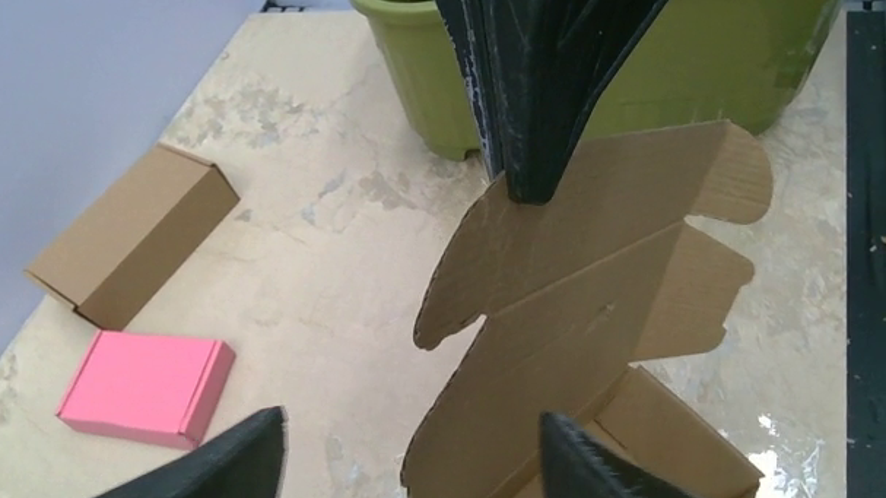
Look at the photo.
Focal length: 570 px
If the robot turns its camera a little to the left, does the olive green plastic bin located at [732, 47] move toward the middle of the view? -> no
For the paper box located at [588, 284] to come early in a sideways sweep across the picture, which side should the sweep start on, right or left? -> right
